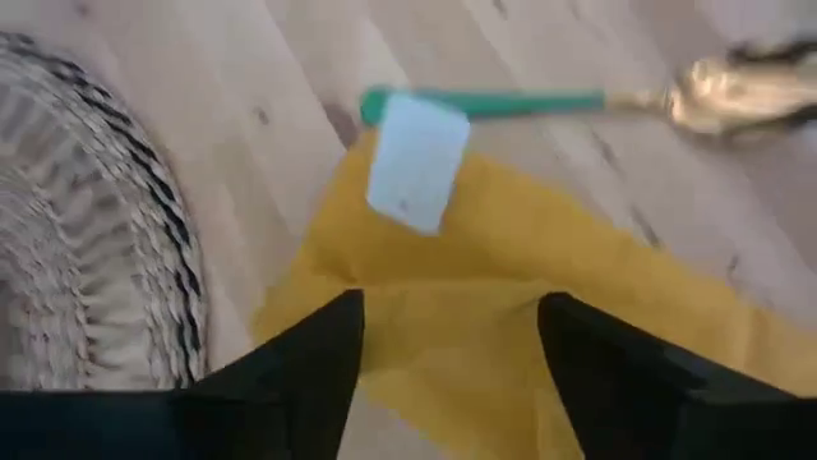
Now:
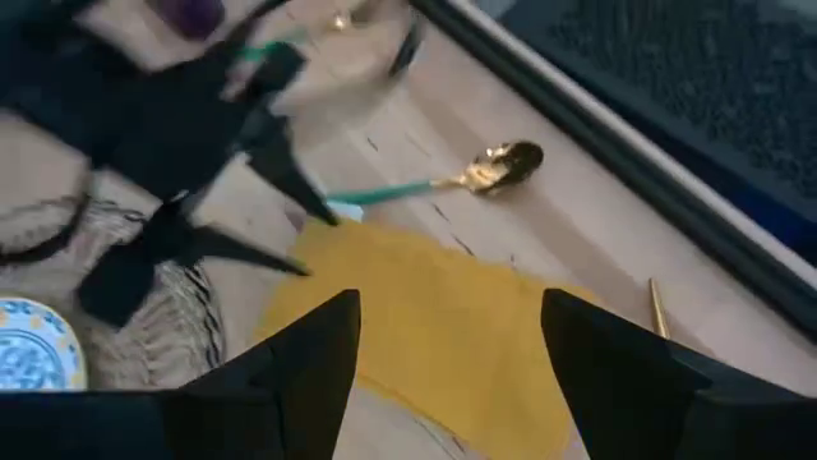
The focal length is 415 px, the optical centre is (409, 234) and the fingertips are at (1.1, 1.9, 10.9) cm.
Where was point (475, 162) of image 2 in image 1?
[696, 74]
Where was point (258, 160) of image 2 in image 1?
out of view
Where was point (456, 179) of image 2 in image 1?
[650, 98]
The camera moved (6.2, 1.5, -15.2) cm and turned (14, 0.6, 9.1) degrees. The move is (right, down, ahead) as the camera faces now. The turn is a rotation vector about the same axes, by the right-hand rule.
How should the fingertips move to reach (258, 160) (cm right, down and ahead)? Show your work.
Match in image 1: out of view, so can't triangulate
Depth ≈ 25.8 cm
Right of the camera = (x - centre x) * depth / focal length = (258 - 409) * 25.8 / 415 = -9.4 cm
Down from the camera = (y - centre y) * depth / focal length = (160 - 234) * 25.8 / 415 = -4.6 cm
Offset = (right, down, depth) - fingertips = (-9.4, -4.6, 25.8) - (1.1, 1.9, 10.9) = (-10.5, -6.5, 14.9) cm
Would closing now pinch that exact spot? no
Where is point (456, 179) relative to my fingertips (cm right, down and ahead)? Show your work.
Match in image 1: (650, 98)
Lens distortion: small
With the camera's turn undone = (650, 98) rotated by (-14, -0.6, -9.1) degrees = (616, 171)
Shift in x = 616 - 456 = 160 px
Pixels from centre = 616 - 409 = 207 px
Depth = (focal length * move right - pixels from centre * move ahead) / shift = (415 * 6.2 - 207 * (-15.2)) / 160 = (2573 - (-3146.4)) / 160 = 5719.4 / 160 = 35.7 cm
Right of the camera = (x - centre x) * depth / focal length = (456 - 409) * 35.7 / 415 = 4.0 cm
Down from the camera = (y - centre y) * depth / focal length = (179 - 234) * 35.7 / 415 = -4.7 cm
Offset = (right, down, depth) - fingertips = (4.0, -4.7, 35.7) - (1.1, 1.9, 10.9) = (2.9, -6.6, 24.8) cm
Would closing now pinch that exact spot? no
